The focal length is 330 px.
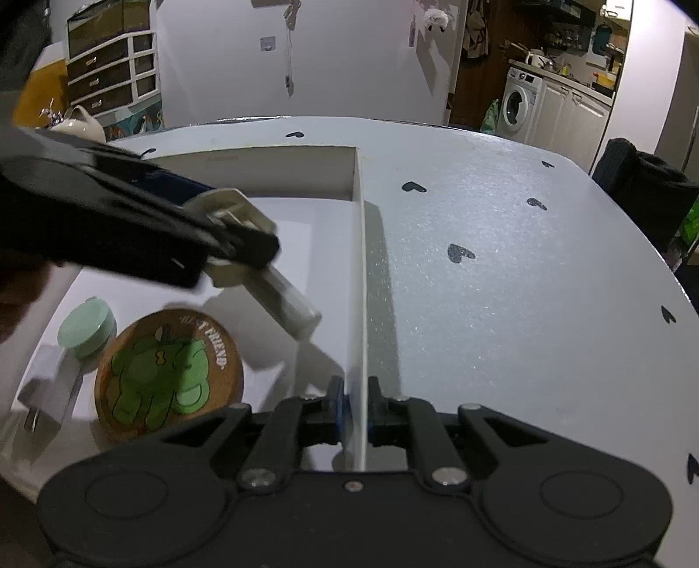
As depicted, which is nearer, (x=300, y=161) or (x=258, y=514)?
(x=258, y=514)

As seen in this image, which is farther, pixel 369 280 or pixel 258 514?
pixel 369 280

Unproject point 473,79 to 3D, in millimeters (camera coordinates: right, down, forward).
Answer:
(1107, -2128, 2408)

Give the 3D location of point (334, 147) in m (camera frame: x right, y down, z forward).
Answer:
(-0.021, -0.147, 0.282)

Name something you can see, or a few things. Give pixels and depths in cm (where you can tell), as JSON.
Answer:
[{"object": "mint-green round lid", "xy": [85, 329], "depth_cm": 16.4}, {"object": "round cork coaster", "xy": [168, 375], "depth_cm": 16.0}, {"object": "washing machine", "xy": [519, 104], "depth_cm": 214.2}, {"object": "white boxy plug", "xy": [45, 393]}, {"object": "shallow white tray", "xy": [358, 261]}]

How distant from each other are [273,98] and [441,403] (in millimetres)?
1249

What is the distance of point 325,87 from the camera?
39.49 inches

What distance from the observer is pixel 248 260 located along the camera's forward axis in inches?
5.62

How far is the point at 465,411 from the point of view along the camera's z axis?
83 millimetres

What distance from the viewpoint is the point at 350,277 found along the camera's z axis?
23.3 cm

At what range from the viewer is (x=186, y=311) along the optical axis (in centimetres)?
19.2

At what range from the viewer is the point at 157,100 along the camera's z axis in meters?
0.94

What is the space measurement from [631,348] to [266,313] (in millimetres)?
295

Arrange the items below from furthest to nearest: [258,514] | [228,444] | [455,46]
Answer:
[455,46], [228,444], [258,514]

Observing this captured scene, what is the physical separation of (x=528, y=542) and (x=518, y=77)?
10.582 feet

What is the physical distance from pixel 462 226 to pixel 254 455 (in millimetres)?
285

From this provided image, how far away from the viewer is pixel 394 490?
5.2 cm

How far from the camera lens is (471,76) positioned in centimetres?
239.2
